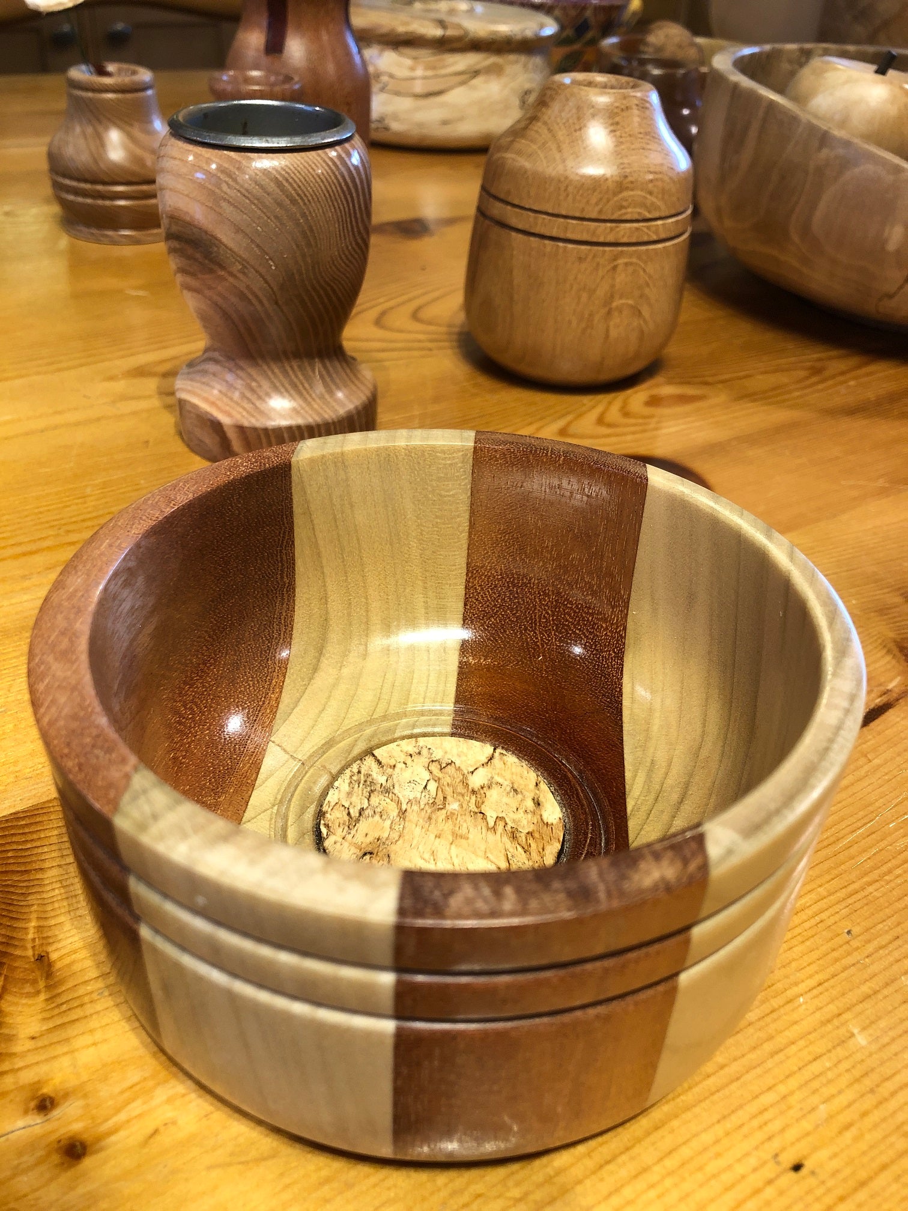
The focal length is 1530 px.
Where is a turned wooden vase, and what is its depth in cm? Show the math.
Pixel: (266, 270)
Endpoints: (259, 101), (274, 444)
Span in pixels = √((274 − 259)² + (444 − 101)²) = 343 px
Physical span ≈ 10.5 cm
Depth = focal length × physical span ÷ span in pixels = 1530 × 10.5 ÷ 343 = 46.8 cm
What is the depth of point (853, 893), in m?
0.373
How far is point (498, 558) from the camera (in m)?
0.425
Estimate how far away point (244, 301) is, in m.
0.467
